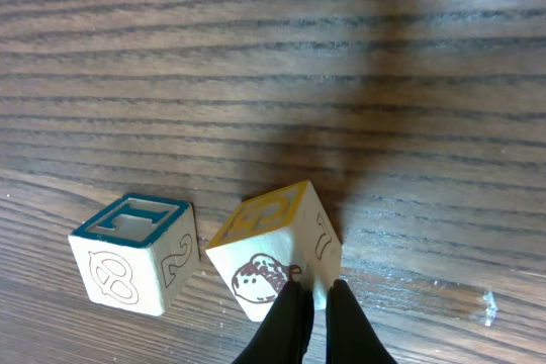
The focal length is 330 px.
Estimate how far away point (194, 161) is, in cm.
12.0
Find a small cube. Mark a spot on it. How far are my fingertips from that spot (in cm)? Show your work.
Where the fingertips would meet: at (303, 299), depth ≈ 9.5 cm
Small cube: at (134, 247), depth ≈ 10.4 cm
Forward = object depth − fingertip depth = 10.4 − 9.5 = 0.9 cm
Right of the fingertips ≈ -5.4 cm
Down from the fingertips ≈ -1.3 cm
Straight-line distance = √(forward² + right² + down²) = √(0.9² + (-5.4)² + (-1.3)²) = 5.6 cm
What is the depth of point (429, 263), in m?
0.119
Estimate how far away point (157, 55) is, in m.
0.105
